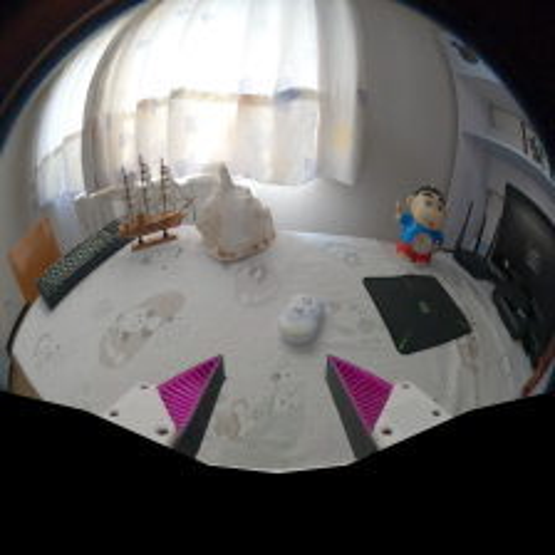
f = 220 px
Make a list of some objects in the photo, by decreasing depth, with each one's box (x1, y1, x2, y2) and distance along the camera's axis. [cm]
1. wooden model ship: [119, 156, 193, 250], 48.8 cm
2. cartoon boy figurine: [394, 186, 448, 265], 48.7 cm
3. large white seashell: [196, 166, 275, 263], 43.8 cm
4. black mouse pad: [364, 275, 471, 354], 36.5 cm
5. white computer mouse: [280, 295, 325, 342], 31.3 cm

